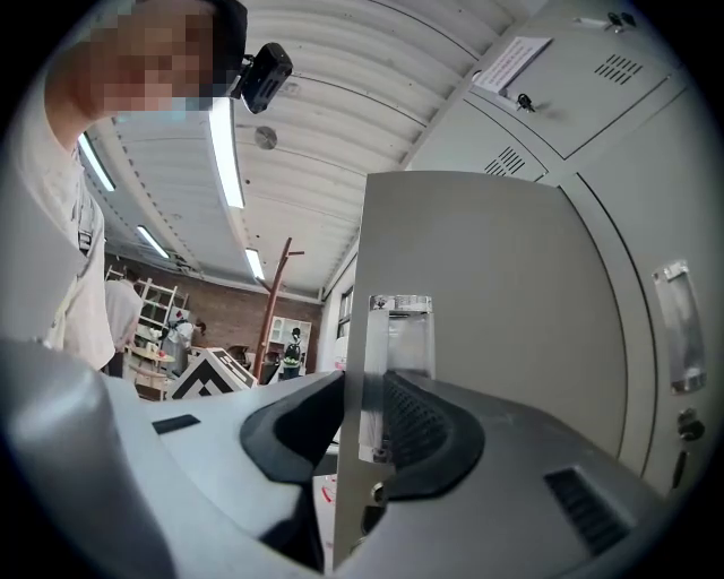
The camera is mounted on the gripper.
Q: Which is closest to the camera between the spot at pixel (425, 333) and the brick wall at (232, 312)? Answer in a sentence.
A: The spot at pixel (425, 333) is in front.
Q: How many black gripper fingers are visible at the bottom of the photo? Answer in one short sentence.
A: There are two black gripper fingers.
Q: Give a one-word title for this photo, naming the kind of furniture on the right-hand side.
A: Lockers
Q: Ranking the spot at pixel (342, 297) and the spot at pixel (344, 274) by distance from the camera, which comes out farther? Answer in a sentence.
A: My answer is the spot at pixel (342, 297).
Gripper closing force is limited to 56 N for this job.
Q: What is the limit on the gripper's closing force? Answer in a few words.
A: 56 N
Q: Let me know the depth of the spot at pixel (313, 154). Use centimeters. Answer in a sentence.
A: I'd say 142 centimetres.
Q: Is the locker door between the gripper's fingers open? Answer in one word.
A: Yes
